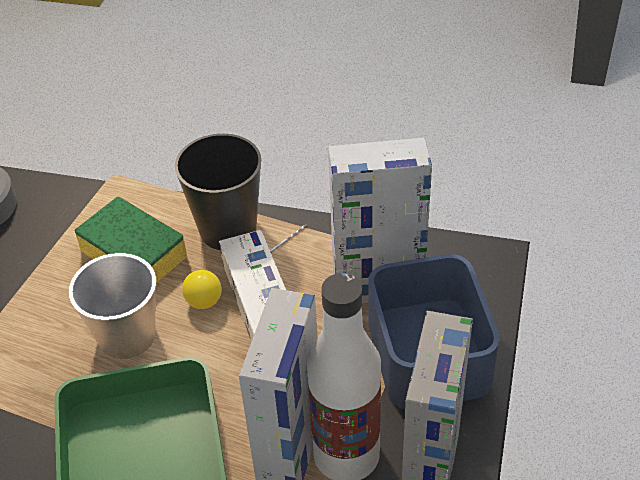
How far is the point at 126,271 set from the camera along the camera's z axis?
38.89 inches

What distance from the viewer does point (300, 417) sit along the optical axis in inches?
32.58

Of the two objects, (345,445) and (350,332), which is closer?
(350,332)

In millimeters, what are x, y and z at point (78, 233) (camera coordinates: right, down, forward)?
(-256, -7, 1061)

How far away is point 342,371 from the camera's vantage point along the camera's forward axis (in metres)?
0.776

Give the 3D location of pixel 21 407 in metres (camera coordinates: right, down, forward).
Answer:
(-0.284, 0.160, 0.953)

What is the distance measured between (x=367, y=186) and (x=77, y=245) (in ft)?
1.204

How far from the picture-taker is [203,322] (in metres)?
1.016

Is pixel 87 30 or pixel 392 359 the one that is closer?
pixel 392 359

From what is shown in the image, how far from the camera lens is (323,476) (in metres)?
0.892

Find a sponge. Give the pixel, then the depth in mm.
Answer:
[131, 236], 1054 mm

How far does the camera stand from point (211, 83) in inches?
93.26

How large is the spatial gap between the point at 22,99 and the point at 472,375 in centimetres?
172.8

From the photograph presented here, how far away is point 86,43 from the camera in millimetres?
2496

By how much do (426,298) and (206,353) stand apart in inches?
8.96

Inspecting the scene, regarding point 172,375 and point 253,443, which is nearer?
point 253,443

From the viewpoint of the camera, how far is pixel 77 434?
0.927 m

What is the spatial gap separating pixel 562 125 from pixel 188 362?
4.893 ft
